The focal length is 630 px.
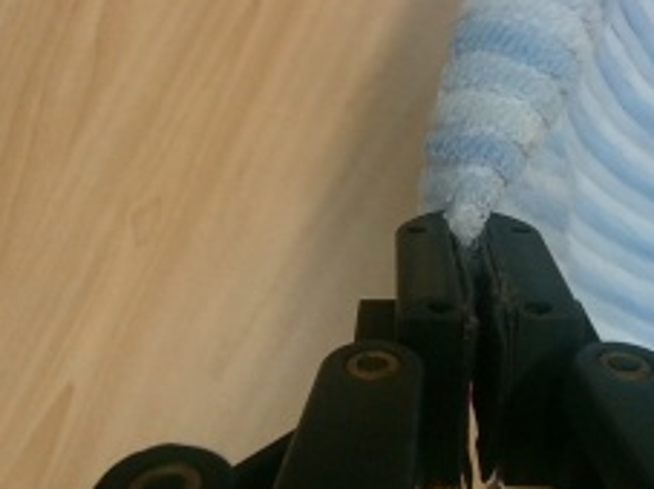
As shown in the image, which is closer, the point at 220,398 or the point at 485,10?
the point at 485,10

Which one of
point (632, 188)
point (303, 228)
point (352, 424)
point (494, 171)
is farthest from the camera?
point (303, 228)

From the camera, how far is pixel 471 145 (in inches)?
5.24

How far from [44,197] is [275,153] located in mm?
109

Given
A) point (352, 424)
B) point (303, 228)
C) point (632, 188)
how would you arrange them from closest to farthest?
point (352, 424) < point (632, 188) < point (303, 228)

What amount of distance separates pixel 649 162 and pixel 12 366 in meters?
0.27

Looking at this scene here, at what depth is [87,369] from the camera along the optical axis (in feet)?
0.91

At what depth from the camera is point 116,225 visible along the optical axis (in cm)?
27.9

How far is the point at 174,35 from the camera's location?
27.8 cm

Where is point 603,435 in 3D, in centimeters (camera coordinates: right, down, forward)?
(2.9, 2.0, 6.2)

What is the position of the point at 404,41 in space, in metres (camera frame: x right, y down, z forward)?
(0.031, -0.080, 0.244)

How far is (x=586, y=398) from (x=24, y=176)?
0.932 ft

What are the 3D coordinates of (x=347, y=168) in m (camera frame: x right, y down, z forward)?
(0.009, -0.030, 0.247)

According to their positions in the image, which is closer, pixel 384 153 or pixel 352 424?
pixel 352 424

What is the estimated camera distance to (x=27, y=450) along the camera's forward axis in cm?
28.2

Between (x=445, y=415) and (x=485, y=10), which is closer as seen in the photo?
(x=445, y=415)

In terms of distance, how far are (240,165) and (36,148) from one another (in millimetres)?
99

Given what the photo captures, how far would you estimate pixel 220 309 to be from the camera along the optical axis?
0.851ft

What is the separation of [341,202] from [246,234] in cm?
4.2

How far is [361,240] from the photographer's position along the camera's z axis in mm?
243

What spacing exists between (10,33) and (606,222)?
0.903 feet

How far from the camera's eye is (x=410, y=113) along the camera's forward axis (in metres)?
0.24

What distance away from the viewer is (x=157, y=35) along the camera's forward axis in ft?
0.92
